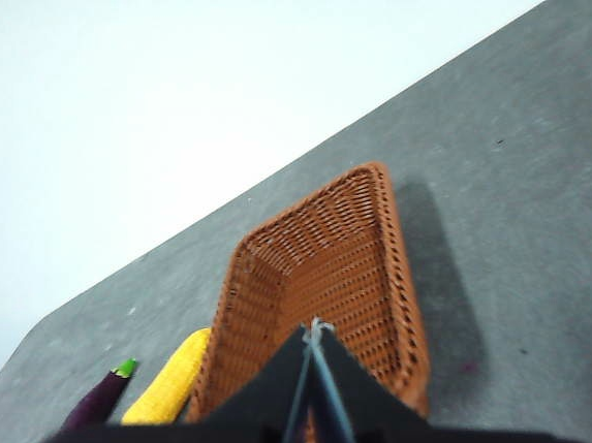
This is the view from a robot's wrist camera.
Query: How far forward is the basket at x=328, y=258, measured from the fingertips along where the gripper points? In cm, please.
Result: 33.5
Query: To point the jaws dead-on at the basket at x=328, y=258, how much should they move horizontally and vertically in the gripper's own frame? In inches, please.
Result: right: 0.5 / down: 4.6
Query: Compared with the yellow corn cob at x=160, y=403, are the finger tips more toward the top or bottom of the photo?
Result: top
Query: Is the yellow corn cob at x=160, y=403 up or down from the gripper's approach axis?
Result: down
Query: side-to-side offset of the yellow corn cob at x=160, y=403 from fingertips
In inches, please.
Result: left: 6.0
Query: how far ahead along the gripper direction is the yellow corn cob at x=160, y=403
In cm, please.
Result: 25.7
